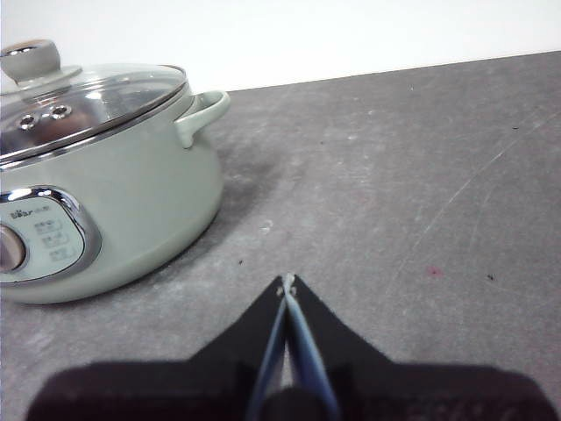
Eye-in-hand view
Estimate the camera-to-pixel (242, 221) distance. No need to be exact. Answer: About 40 centimetres.
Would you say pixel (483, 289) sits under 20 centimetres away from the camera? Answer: no
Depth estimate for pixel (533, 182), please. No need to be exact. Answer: Around 36 centimetres.
